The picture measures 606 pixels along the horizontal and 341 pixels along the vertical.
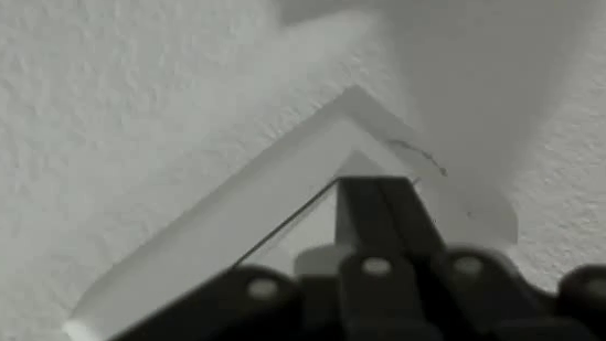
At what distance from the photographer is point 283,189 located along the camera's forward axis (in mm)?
238

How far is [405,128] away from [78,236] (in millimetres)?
112

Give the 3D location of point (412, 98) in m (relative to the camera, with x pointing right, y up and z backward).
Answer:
(0.037, 0.025, -0.280)

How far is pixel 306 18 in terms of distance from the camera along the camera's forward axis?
25.4 cm

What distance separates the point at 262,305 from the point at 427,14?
21.1 cm

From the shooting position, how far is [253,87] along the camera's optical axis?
25.5 cm

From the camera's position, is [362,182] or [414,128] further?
[414,128]

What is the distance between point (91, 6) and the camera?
168mm

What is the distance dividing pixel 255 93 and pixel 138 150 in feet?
0.166

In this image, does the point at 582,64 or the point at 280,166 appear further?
the point at 582,64

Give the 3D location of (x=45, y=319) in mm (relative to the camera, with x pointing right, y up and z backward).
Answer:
(-66, -38, -205)

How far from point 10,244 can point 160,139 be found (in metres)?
0.052

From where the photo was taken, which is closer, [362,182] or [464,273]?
[464,273]

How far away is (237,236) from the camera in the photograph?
225 millimetres

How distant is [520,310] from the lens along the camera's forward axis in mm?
119

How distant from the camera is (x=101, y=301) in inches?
8.12

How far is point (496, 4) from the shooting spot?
0.316 meters

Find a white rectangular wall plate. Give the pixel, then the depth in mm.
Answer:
[219,230], 226 mm
